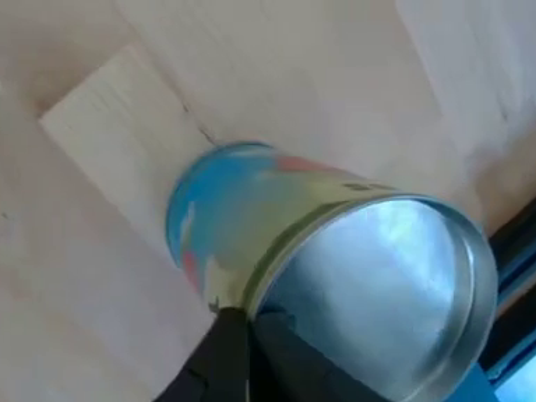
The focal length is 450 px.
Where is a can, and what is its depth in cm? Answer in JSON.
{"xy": [302, 239], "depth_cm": 10.1}
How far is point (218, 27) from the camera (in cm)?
16.5
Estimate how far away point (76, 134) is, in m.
0.163
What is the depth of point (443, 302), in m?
0.131
